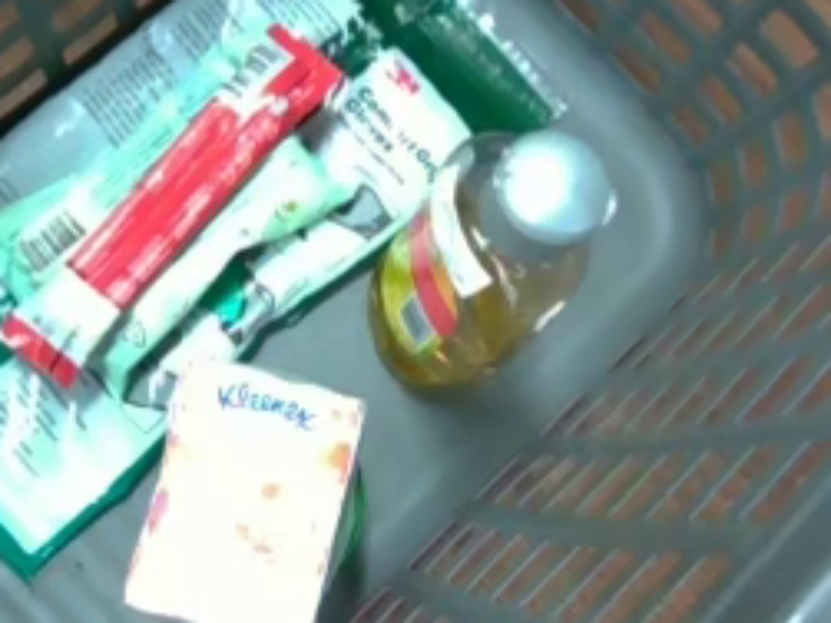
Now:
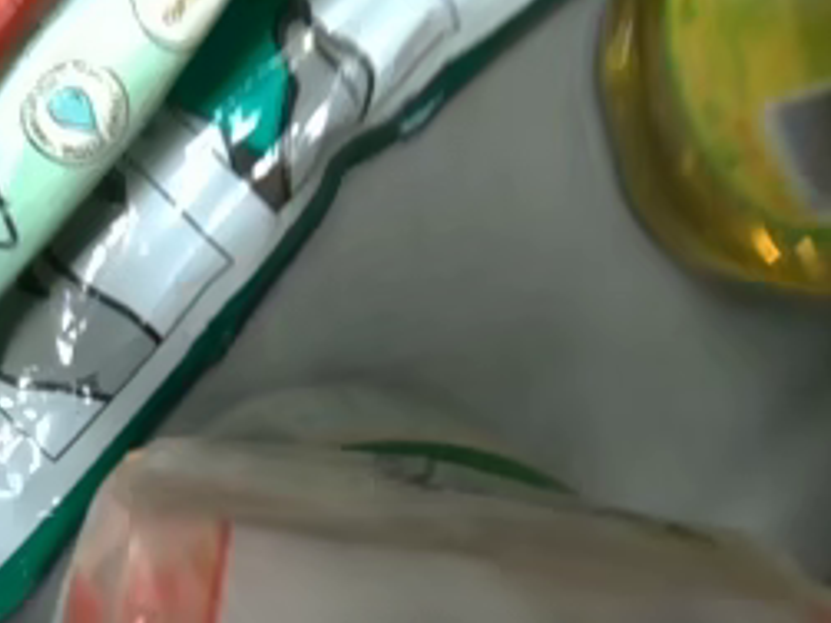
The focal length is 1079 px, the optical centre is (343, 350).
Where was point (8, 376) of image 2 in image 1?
[130, 401]
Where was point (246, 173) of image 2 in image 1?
[225, 331]
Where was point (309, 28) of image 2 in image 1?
[252, 282]
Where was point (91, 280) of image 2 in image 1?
[165, 367]
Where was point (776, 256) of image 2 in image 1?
[417, 370]
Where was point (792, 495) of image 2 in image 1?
[448, 481]
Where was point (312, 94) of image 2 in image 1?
[252, 304]
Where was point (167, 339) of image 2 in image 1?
hidden
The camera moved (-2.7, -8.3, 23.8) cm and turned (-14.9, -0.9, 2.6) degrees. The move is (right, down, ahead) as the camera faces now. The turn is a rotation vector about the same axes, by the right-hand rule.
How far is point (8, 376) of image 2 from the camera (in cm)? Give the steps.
In image 1: (130, 401)
Lens distortion: small
With the camera's turn undone = (130, 401) rotated by (14.9, 0.9, -2.6) degrees = (140, 127)
Parallax in y = 127 - 376 = -249 px
Pixels from centre = 127 - 350 = -223 px
Depth = (focal length × move down - pixels from centre × move ahead) / parallax = (1079 × (-8.3) - (-223) × 23.8) / (-249) = (-8955.7 - (-5307.4)) / (-249) = -3648.3 / (-249) = 14.7 cm
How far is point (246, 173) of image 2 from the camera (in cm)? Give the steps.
In image 1: (225, 331)
Lens distortion: small
With the camera's turn undone = (225, 331) rotated by (14.9, 0.9, -2.6) degrees = (231, 48)
Parallax in y = 48 - 173 = -125 px
Pixels from centre = 48 - 350 = -302 px
Depth = (focal length × move down - pixels from centre × move ahead) / parallax = (1079 × (-8.3) - (-302) × 23.8) / (-125) = (-8955.7 - (-7187.6)) / (-125) = -1768.1 / (-125) = 14.1 cm
